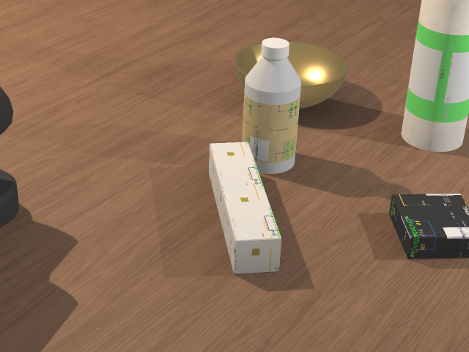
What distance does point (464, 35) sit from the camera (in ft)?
3.244

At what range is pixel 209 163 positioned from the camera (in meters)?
0.990

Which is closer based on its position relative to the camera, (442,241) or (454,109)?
(442,241)

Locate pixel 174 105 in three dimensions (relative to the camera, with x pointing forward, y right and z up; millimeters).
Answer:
(1145, -79, 91)

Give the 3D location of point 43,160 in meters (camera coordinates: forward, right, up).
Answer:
(1.011, -0.220, 0.018)

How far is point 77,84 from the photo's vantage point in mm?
1189

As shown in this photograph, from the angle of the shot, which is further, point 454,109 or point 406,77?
point 406,77

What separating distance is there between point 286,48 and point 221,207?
0.622ft

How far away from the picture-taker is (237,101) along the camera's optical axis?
1163mm

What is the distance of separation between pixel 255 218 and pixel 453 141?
33.4cm

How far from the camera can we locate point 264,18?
143.2cm

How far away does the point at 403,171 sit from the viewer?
1021mm

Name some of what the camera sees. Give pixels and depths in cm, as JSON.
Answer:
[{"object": "box", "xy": [431, 225], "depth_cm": 87.7}]

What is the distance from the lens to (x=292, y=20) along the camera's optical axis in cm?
142.8

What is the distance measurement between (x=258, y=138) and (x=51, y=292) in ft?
0.994

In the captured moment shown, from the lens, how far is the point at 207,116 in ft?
3.684

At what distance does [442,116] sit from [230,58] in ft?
1.205
